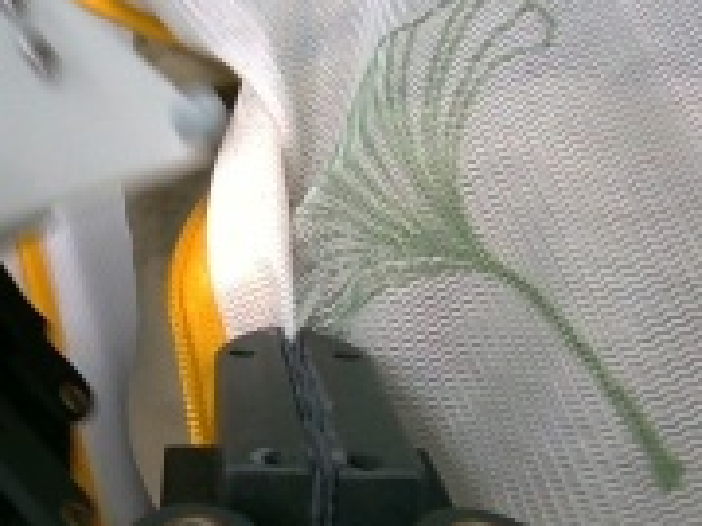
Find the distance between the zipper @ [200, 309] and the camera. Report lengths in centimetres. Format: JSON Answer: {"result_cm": 15.9}
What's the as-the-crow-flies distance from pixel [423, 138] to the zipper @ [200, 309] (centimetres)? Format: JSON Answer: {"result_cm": 5.7}
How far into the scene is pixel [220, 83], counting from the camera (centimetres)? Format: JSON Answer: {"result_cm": 17.9}
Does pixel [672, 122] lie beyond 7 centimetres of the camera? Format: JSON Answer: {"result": true}
